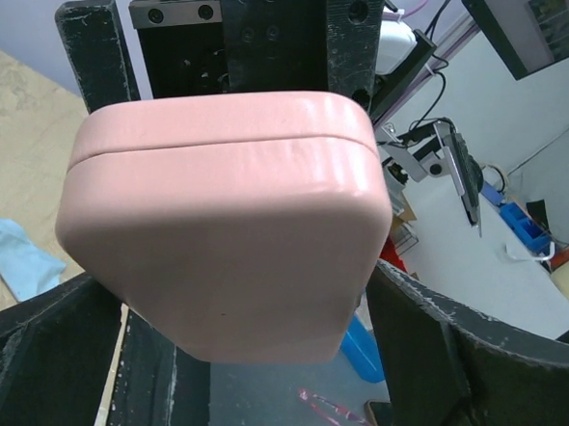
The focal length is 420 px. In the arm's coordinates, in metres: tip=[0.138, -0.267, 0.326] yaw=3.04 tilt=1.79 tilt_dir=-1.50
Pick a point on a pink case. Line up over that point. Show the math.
Pink case: at (226, 214)
Going straight down, the gripper lands: below the picture
Gap right in the picture ≈ -0.035 m
Gap up in the picture ≈ -0.051 m, ignoring height (the point only appears above the landing spot because of the viewpoint)
Picture right, in the arm's axes = (cos(yaw), sin(yaw)) = (cos(3.04), sin(3.04)) = (-0.995, 0.101)
Picture up, in the arm's axes = (-sin(yaw), cos(yaw)) = (-0.101, -0.995)
Move = gap right * picture right + gap up * picture up = -0.035 * (-0.995, 0.101) + (-0.051) * (-0.101, -0.995) = (0.040, 0.047) m
Target = tip + move = (0.138, -0.267) + (0.040, 0.047) = (0.178, -0.220) m
Distance to move = sqrt(0.040^2 + 0.047^2) = 0.062 m
Lined up to begin with (within 0.02 m)? 0.062 >= 0.02, so no
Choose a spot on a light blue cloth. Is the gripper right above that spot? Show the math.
Light blue cloth: at (30, 269)
Going straight down, the gripper lands: below the picture
Gap right in the picture ≈ -0.069 m
Gap up in the picture ≈ 0.217 m
Picture right, in the arm's axes = (cos(yaw), sin(yaw)) = (cos(3.04), sin(3.04)) = (-0.995, 0.101)
Picture up, in the arm's axes = (-sin(yaw), cos(yaw)) = (-0.101, -0.995)
Move = gap right * picture right + gap up * picture up = -0.069 * (-0.995, 0.101) + 0.217 * (-0.101, -0.995) = (0.047, -0.223) m
Target = tip + move = (0.138, -0.267) + (0.047, -0.223) = (0.185, -0.490) m
Distance to move = sqrt(0.047^2 + (-0.223)^2) = 0.228 m
Lined up (within 0.02 m)? 0.228 >= 0.02, so no
